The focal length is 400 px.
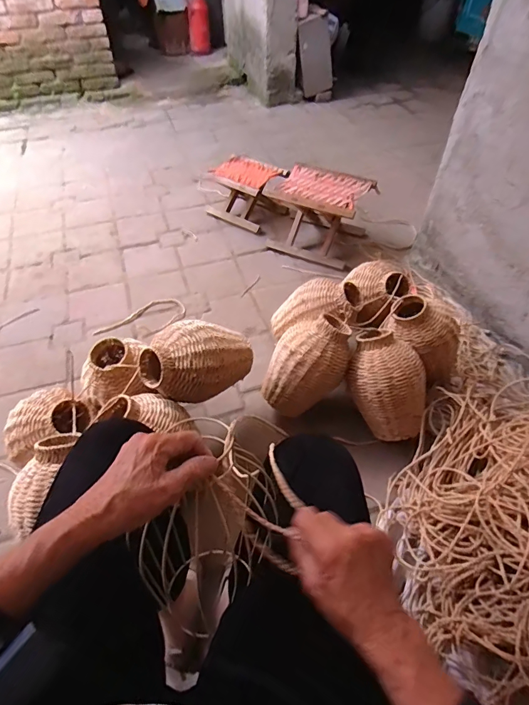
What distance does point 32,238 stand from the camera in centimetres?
161.3

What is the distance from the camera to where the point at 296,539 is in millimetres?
387

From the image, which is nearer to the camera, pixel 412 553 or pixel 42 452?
pixel 42 452

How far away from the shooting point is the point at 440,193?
4.264 feet

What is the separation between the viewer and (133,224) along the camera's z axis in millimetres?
1704

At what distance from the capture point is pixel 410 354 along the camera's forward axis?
0.912 metres

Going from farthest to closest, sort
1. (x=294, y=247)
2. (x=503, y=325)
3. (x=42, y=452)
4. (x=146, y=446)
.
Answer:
1. (x=294, y=247)
2. (x=503, y=325)
3. (x=42, y=452)
4. (x=146, y=446)

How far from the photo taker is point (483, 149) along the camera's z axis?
111.2cm

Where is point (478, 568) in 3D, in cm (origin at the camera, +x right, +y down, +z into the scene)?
(40.1, 40.6, 74.4)

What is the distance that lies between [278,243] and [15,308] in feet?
3.163

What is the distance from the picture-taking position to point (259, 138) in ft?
7.911

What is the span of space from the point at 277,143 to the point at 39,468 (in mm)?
2381

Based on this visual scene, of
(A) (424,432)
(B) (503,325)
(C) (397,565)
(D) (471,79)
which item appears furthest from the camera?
(B) (503,325)

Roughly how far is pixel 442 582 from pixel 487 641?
118mm

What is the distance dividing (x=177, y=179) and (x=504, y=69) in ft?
4.730

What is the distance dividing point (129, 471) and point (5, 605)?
11.6cm

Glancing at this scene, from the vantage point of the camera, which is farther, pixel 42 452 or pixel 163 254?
pixel 163 254

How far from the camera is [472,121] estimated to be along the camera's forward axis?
1113mm

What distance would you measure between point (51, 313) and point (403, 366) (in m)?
1.118

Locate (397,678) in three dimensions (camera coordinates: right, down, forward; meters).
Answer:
(0.103, 0.252, 0.306)

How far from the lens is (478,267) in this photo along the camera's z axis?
4.068 feet

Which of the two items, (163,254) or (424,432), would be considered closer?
(424,432)

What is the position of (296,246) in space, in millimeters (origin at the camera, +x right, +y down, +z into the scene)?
(125, -421, 1571)
